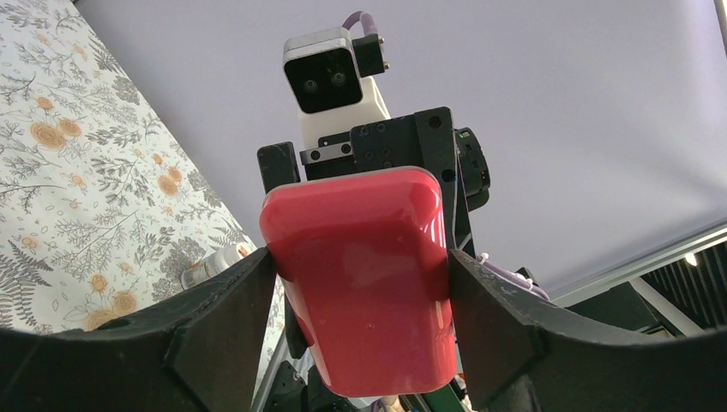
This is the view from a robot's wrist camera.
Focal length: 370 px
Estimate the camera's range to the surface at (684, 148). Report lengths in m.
about 0.712 meters
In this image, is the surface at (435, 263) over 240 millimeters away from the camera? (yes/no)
no
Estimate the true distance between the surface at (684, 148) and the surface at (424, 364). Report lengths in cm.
about 83.7 centimeters
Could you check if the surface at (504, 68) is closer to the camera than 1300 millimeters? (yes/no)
yes
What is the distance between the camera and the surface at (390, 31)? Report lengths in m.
about 0.674 meters
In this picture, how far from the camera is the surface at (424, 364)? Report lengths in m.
about 0.157 meters
